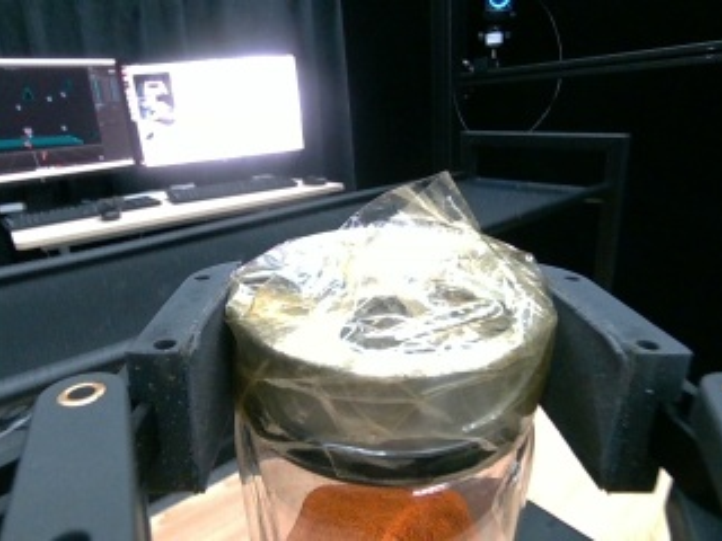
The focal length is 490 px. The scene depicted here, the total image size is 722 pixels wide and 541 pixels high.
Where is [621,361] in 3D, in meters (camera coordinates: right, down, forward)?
(0.038, 0.013, 0.073)

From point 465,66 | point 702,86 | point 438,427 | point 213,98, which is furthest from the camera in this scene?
point 213,98

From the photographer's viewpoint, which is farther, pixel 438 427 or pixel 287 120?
pixel 287 120

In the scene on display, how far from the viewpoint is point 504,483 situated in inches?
3.30

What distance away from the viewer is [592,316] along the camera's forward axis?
0.082m

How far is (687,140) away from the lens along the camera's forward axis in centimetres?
99.9

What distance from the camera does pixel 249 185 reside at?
73.19 inches

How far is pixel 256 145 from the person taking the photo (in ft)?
6.725

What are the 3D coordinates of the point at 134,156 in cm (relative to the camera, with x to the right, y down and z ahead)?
(-89.1, -44.8, 187.2)

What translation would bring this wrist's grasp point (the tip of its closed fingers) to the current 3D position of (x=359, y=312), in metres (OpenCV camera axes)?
(-0.003, -0.001, -0.032)

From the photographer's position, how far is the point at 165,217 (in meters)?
1.544

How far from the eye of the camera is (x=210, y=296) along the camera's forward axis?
0.087 metres

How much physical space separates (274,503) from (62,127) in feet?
6.531

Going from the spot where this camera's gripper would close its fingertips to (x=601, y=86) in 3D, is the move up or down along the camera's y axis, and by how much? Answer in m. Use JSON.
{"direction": "up", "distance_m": 0.420}

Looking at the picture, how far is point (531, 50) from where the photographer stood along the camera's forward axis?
1301mm

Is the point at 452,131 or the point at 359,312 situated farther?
the point at 452,131

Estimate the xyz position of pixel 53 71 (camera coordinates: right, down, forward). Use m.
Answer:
(-1.077, -0.699, 1.642)

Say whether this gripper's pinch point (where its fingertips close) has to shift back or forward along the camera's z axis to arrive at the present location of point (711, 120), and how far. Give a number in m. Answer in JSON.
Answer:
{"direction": "forward", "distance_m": 0.839}

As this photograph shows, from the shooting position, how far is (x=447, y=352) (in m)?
0.074

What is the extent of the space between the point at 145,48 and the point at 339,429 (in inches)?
90.67

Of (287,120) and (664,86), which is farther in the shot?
(287,120)

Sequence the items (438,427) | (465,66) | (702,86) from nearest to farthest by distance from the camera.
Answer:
(438,427) < (702,86) < (465,66)

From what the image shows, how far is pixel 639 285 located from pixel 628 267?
4.7 cm

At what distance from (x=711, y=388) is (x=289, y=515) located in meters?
0.066

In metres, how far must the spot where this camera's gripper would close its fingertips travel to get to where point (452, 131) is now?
1.350

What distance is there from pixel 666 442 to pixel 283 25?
7.979ft
